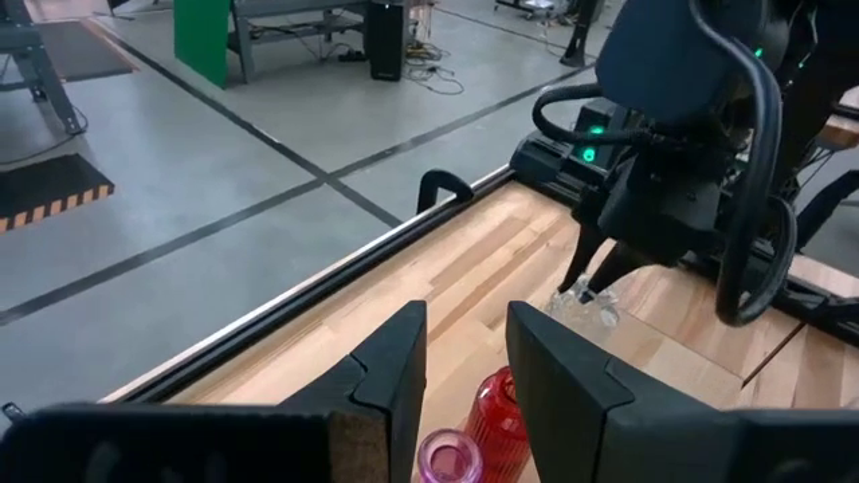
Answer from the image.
which way in the cam pic up or down so the jaws face the ribbed red vase seen at (497, 423)
Format: JSON

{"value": "down"}

Relative to the gripper, is the ribbed red vase seen at (497, 423) on the left? Format: JSON

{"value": false}

tcp to the ribbed red vase seen at (497, 423) along the approach axis, how far
Answer in cm. Format: JSON

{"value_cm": 12.8}

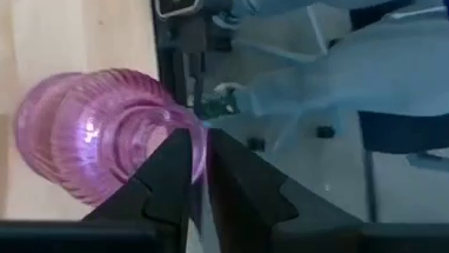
Relative to the gripper, is the ribbed pink vase seen at (99, 118) on the left? Format: JSON

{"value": true}

tcp to the ribbed pink vase seen at (99, 118) along the approach axis, how far
Answer in cm. Format: JSON

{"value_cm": 4.0}

